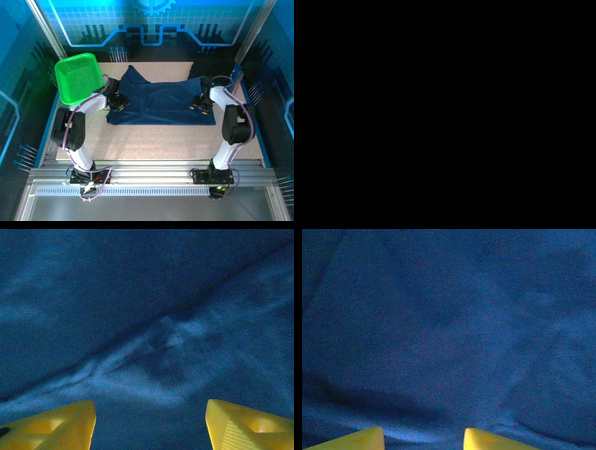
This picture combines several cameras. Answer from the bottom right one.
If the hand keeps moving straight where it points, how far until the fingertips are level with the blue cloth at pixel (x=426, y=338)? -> 7.3cm
